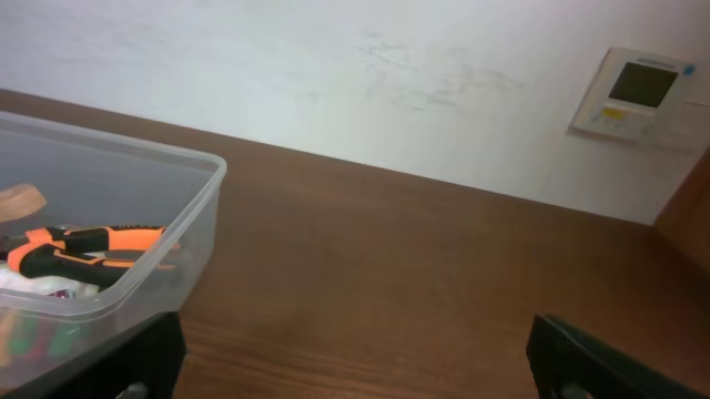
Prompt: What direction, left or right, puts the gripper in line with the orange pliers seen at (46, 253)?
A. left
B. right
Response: A.

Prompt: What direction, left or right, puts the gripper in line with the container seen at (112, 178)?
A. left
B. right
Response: A.

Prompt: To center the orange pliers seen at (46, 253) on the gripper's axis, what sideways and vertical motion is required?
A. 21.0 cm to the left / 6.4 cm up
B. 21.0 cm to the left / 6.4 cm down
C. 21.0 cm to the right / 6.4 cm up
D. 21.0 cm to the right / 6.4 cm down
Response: B.

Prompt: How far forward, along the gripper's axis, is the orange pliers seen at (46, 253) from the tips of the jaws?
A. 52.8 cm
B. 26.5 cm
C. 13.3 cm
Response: C.

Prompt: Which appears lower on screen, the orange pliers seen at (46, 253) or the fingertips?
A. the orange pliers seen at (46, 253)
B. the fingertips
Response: B.

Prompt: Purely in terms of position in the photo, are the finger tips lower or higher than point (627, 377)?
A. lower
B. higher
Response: B.

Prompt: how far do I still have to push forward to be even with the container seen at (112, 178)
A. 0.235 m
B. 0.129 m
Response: A.

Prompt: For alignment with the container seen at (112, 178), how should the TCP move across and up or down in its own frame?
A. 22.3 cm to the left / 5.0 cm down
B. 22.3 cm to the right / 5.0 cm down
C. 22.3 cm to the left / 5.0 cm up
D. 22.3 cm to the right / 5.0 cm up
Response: A.

